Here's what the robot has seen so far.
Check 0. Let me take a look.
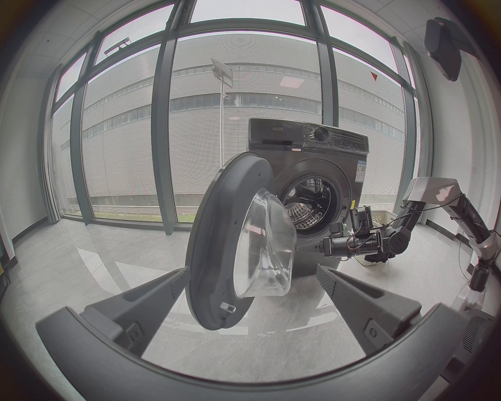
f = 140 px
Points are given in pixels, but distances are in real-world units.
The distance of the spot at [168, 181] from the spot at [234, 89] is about 0.986 m.
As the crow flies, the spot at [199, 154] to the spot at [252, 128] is 0.782 m.
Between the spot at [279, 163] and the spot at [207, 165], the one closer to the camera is the spot at [279, 163].
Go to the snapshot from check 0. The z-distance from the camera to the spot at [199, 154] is 1.093 m.
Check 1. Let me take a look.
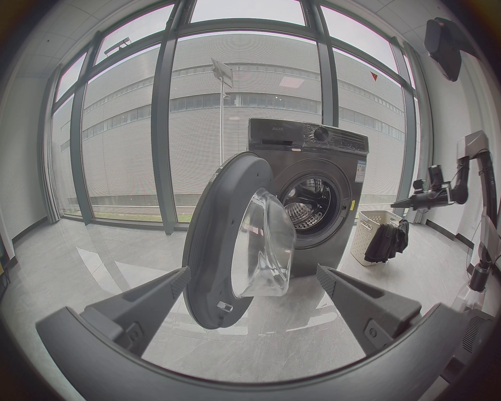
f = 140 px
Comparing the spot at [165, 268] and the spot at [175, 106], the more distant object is the spot at [175, 106].
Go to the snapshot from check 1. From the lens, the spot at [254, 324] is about 0.472 m away.
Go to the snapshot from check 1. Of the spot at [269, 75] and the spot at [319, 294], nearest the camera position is the spot at [319, 294].
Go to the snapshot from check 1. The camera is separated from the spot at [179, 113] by 0.968 m.
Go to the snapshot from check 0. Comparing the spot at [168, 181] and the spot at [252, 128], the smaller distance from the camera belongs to the spot at [252, 128].
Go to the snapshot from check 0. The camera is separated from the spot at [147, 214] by 1.251 m.
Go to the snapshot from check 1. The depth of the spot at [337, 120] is 0.906 m.
